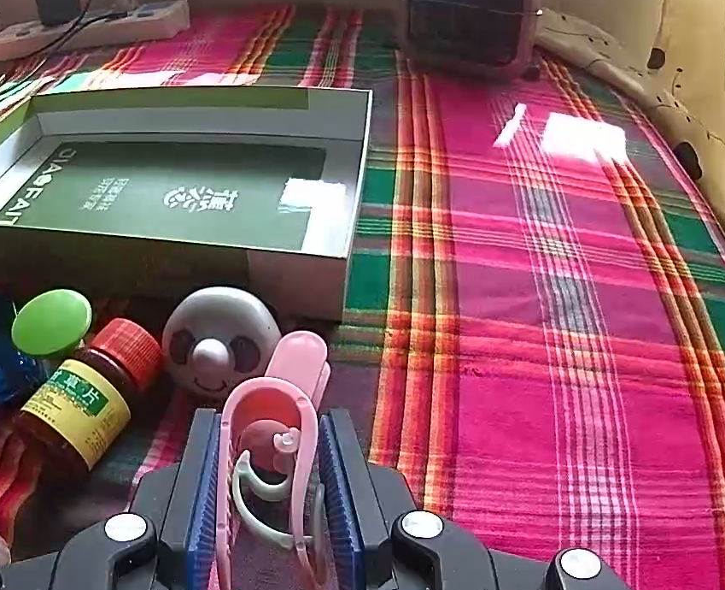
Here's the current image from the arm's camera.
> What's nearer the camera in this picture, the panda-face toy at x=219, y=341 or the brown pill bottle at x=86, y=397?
brown pill bottle
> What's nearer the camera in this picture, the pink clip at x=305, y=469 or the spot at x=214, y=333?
pink clip at x=305, y=469
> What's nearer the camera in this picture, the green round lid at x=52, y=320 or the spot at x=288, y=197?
green round lid at x=52, y=320
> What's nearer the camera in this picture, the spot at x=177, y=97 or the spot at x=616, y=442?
spot at x=616, y=442
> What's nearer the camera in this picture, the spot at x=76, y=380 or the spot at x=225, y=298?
spot at x=76, y=380
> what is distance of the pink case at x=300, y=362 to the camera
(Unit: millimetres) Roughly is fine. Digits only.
174
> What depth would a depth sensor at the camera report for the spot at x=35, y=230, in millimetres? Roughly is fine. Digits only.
195
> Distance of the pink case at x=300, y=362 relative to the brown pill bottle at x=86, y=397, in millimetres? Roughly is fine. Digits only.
72
